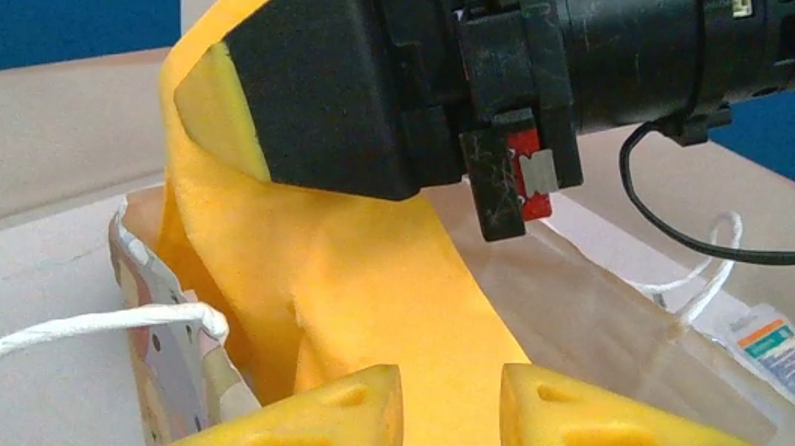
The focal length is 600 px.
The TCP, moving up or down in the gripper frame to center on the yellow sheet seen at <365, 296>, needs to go 3cm down.
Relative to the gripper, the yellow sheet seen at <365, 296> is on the left.
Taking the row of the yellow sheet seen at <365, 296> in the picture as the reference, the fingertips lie below it.
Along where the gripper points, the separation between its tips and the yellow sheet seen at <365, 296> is 6cm.
